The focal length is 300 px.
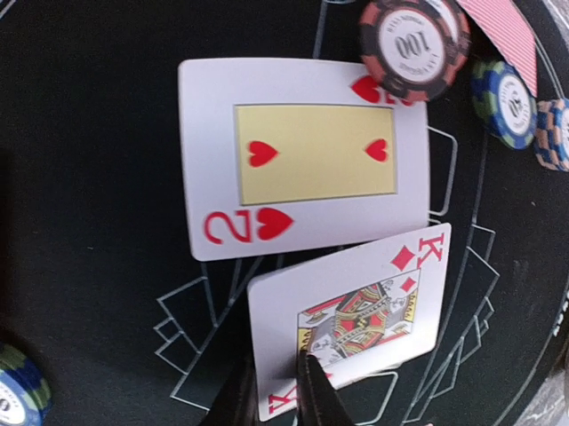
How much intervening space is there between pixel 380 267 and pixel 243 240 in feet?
0.159

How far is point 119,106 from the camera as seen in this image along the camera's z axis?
8.0cm

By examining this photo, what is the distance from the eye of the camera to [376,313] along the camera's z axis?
0.341ft

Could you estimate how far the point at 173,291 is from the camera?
0.092m

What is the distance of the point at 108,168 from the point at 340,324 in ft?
0.301

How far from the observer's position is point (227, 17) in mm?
83

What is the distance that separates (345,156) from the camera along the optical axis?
9.8 centimetres

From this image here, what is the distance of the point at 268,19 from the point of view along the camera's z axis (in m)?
0.086

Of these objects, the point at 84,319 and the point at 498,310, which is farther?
the point at 498,310

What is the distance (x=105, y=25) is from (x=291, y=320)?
114 mm

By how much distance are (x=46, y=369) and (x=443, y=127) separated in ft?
0.606

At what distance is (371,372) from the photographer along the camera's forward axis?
0.376 feet

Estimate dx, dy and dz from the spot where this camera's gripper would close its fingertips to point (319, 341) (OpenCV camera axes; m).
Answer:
(0.015, -0.008, 0.005)

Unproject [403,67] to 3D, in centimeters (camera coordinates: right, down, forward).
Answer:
(4.2, -4.8, 8.6)

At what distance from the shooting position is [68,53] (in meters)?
0.073

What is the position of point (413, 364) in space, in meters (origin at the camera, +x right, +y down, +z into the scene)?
(0.065, 0.071, 0.122)

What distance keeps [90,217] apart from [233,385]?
0.214ft

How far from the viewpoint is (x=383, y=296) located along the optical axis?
10.4 cm

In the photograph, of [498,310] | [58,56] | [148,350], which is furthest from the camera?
[498,310]

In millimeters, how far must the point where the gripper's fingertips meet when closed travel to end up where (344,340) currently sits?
26

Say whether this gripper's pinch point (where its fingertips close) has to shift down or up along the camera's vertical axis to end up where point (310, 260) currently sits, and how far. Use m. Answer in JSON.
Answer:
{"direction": "up", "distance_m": 0.036}

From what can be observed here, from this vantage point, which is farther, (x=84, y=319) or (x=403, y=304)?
(x=403, y=304)

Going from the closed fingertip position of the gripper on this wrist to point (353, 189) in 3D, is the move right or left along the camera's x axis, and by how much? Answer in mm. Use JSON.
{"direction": "right", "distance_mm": 26}

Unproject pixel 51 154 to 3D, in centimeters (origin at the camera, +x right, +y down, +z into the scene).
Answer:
(-7.1, -1.9, 7.7)

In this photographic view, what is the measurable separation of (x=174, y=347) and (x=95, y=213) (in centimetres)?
5.2

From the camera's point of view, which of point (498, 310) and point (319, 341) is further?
point (498, 310)

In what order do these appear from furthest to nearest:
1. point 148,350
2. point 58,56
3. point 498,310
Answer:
1. point 498,310
2. point 148,350
3. point 58,56
